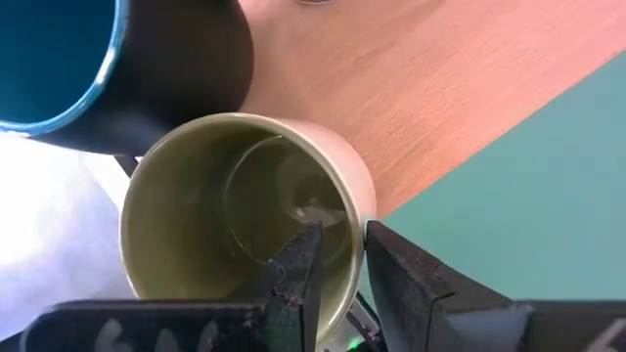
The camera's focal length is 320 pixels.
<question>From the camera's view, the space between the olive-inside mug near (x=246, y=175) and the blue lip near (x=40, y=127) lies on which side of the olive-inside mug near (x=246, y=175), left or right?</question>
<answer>left</answer>
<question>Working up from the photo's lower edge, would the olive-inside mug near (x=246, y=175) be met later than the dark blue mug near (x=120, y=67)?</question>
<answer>no</answer>
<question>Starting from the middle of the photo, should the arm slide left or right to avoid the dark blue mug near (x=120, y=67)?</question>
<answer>right</answer>
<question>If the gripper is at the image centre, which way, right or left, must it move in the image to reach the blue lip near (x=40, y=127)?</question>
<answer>left</answer>
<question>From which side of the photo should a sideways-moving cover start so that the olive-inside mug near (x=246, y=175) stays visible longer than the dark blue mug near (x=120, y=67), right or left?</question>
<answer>left</answer>
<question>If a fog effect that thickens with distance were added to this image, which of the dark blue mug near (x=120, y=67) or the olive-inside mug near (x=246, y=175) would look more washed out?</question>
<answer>the olive-inside mug</answer>
